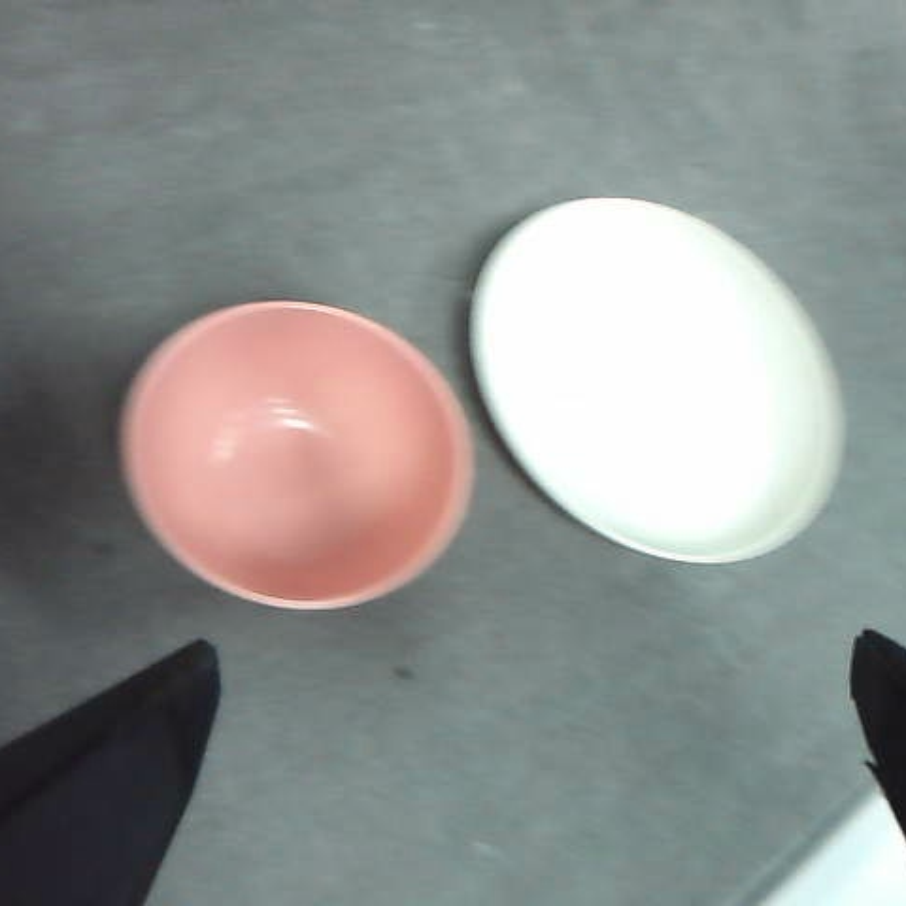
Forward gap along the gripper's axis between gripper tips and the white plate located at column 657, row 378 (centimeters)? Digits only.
33.3

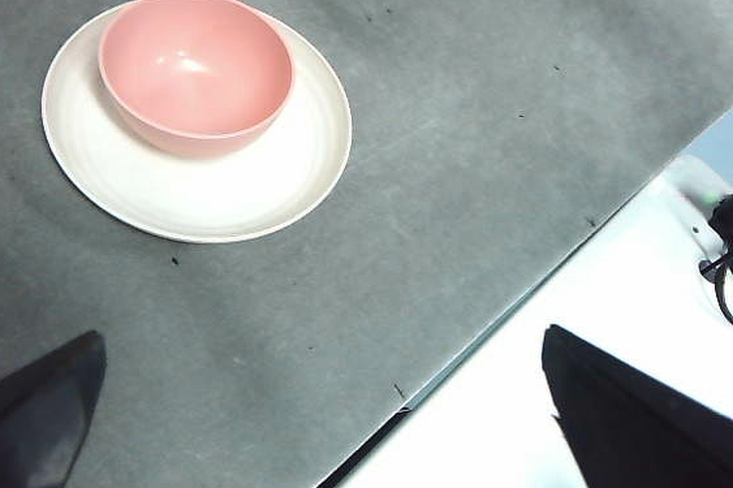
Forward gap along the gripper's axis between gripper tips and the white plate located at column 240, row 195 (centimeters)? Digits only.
26.6

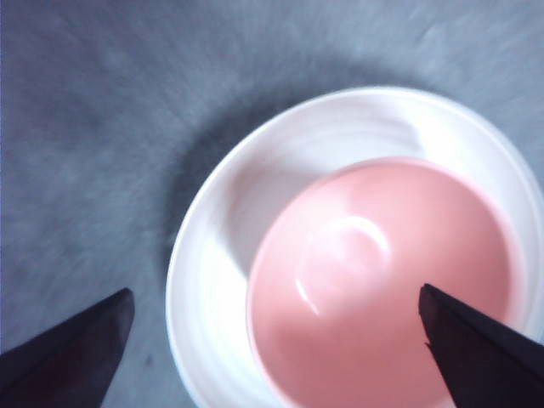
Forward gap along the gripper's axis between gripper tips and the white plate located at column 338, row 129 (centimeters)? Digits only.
8.5

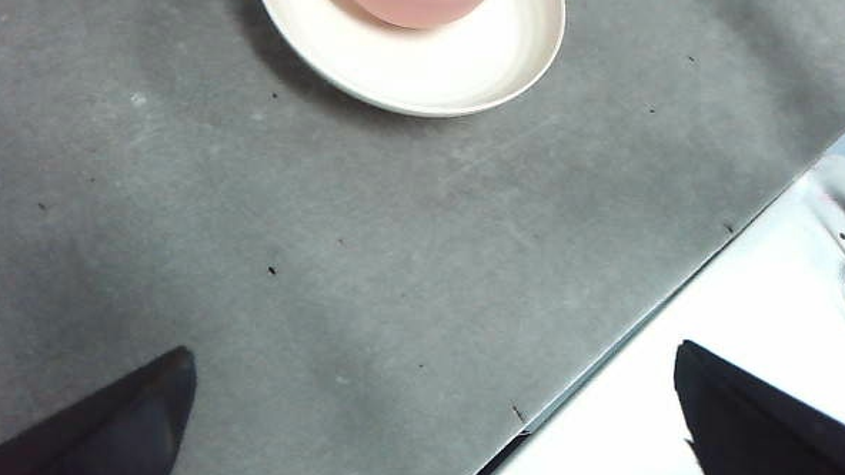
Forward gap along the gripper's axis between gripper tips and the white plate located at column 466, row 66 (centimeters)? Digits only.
36.4

